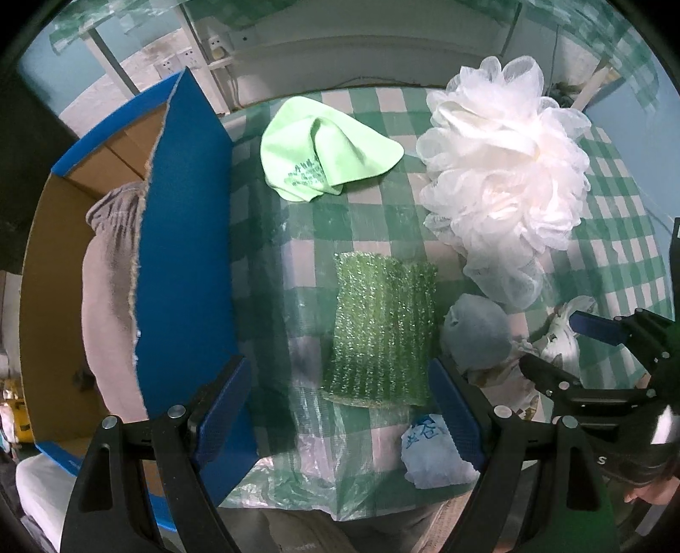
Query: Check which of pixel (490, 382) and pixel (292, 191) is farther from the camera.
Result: Pixel (292, 191).
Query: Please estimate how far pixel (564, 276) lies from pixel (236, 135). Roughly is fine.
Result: Approximately 39 centimetres.
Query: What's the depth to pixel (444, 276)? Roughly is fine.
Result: Approximately 20 centimetres.
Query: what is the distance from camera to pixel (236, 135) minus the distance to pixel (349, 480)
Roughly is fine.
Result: Approximately 9 centimetres.
